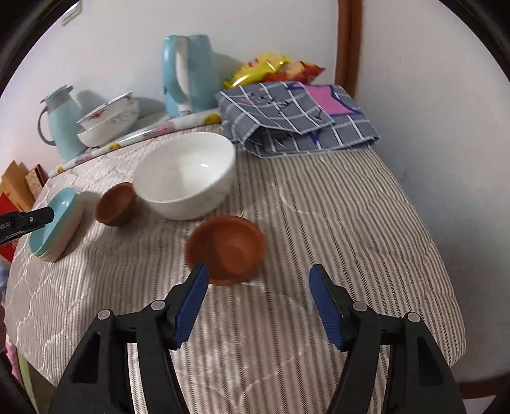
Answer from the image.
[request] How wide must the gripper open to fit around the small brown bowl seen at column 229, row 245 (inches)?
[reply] I'd estimate 2.8 inches.
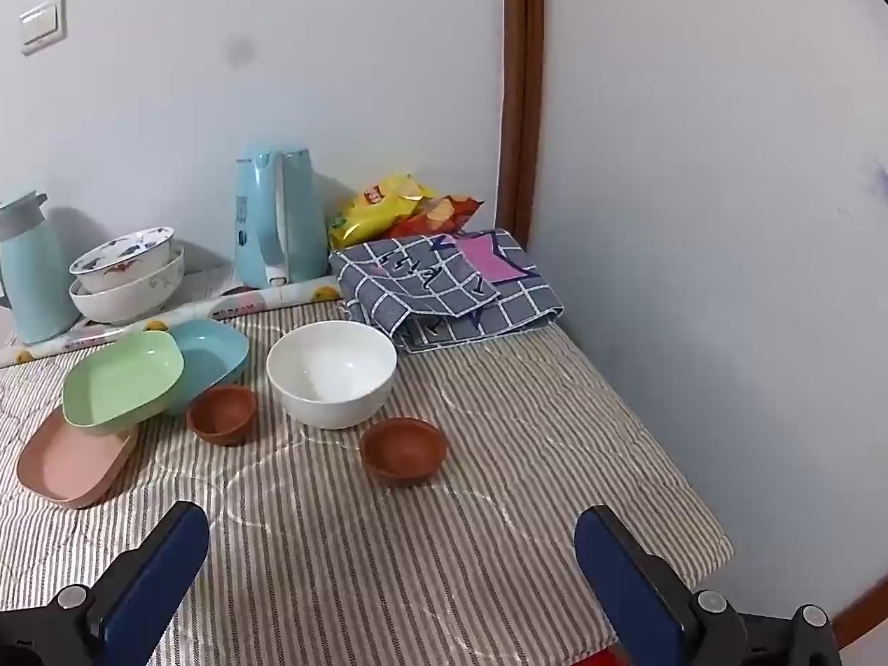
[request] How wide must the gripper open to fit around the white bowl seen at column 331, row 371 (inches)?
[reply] I'd estimate 4.6 inches.
